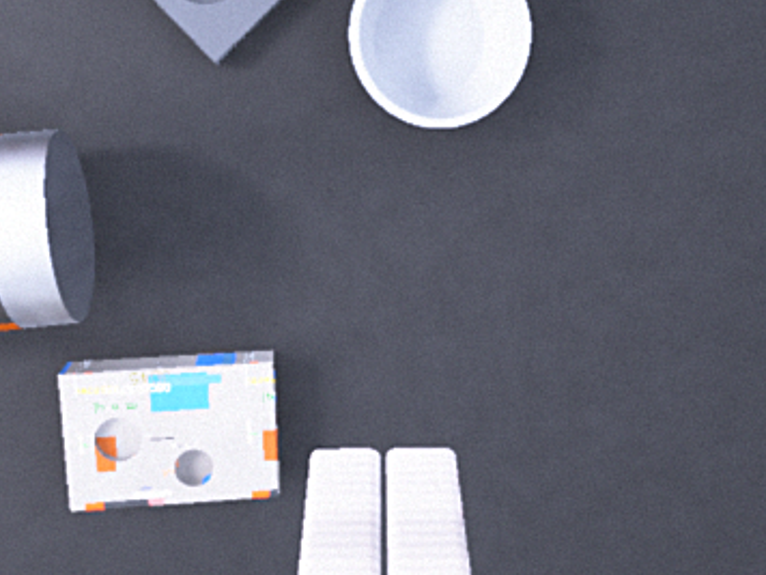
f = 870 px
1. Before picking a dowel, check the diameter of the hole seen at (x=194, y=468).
~1.3 cm
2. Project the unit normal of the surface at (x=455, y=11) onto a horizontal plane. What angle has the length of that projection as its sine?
~0 degrees
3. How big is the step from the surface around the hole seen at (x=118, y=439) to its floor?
~0.3 cm
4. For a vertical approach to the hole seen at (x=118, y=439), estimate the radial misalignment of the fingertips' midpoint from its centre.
~8.1 cm
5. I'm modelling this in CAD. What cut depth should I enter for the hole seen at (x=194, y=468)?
~0.5 cm
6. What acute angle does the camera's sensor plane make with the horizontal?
~14 degrees
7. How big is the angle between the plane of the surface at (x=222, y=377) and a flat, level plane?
~2 degrees
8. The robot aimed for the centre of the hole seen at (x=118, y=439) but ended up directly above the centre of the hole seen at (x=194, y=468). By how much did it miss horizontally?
~2.5 cm
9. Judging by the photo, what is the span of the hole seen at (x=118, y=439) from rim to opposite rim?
~1.5 cm
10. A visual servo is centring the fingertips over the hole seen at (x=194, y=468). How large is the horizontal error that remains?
~7.2 cm
